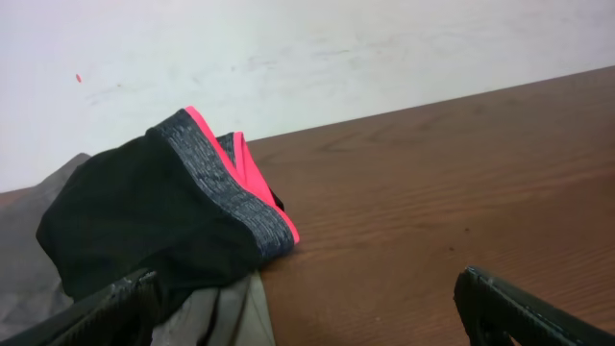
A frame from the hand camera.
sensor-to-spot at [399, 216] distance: 37.8 centimetres.
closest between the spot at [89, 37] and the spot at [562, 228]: The spot at [562, 228].
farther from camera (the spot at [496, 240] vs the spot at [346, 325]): The spot at [496, 240].
